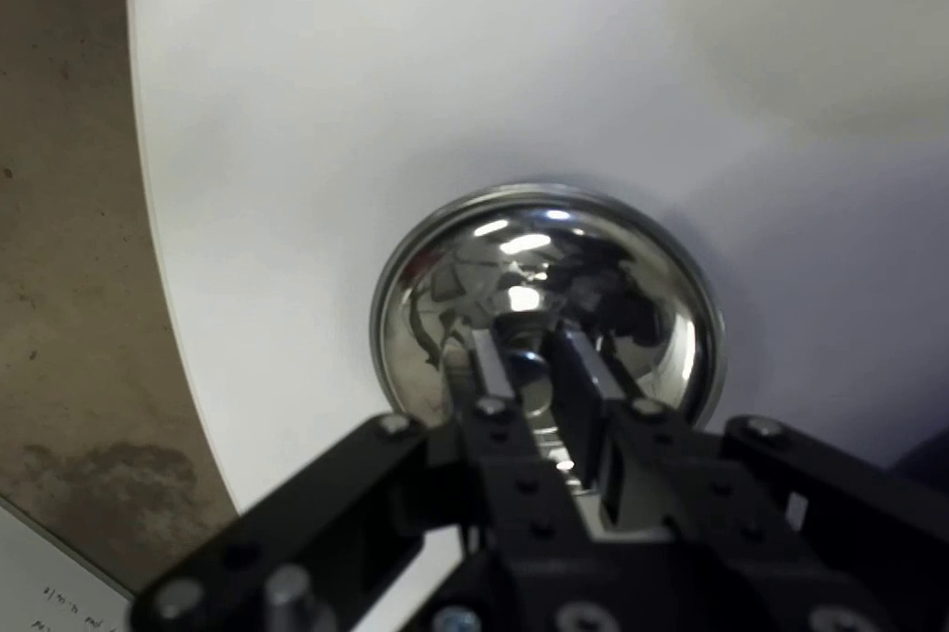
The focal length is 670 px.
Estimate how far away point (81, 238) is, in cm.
111.4
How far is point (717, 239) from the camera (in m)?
0.197
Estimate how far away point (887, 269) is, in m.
0.194
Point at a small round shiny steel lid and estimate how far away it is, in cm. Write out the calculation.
Position in the image: (538, 249)
Endpoints: (384, 271), (722, 368)
Span in the image = √((722 - 384)² + (368 - 271)²) = 352 px
Actual span ≈ 9.6 cm
Depth = focal length · actual span / span in the image = 670 · 9.6 / 352 = 18.3 cm
